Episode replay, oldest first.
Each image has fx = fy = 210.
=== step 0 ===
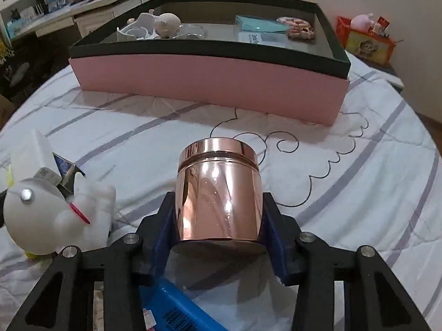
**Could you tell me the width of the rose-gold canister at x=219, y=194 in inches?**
1.7

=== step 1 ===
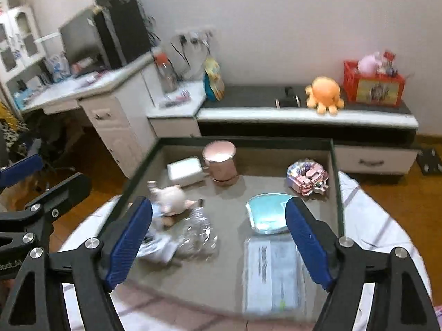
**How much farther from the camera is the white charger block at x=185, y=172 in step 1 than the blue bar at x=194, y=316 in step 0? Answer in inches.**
9.9

